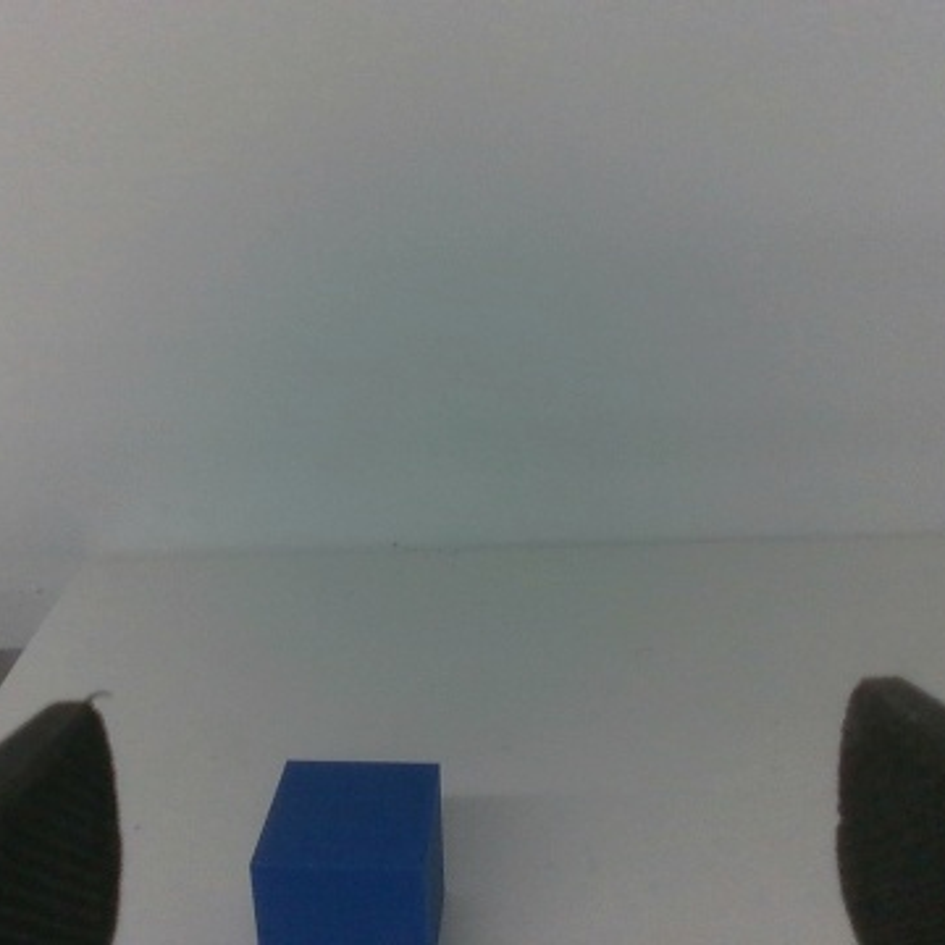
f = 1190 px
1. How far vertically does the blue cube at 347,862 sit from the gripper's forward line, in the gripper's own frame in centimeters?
Approximately 14.7 cm down.
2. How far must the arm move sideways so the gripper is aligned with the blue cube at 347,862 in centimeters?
2.9 cm left or so.
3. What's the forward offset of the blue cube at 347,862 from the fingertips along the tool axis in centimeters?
Still 17.0 cm.
